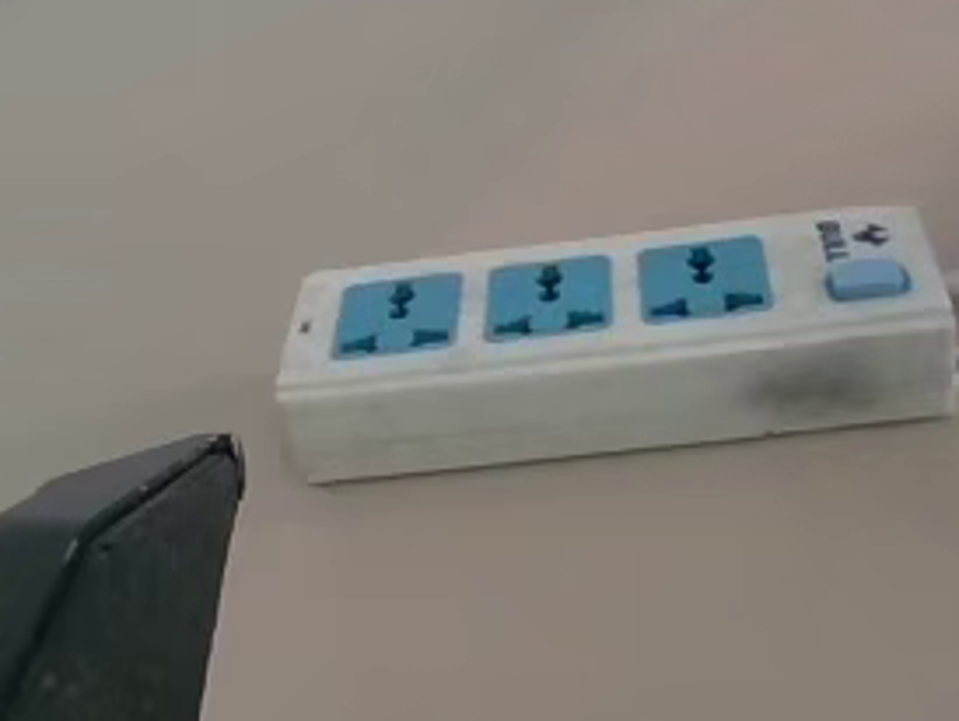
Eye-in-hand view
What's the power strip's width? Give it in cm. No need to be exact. 6 centimetres
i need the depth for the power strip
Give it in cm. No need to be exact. 35 centimetres
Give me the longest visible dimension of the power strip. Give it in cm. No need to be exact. 17 centimetres
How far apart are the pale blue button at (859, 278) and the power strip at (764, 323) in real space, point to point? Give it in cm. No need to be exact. 3 centimetres
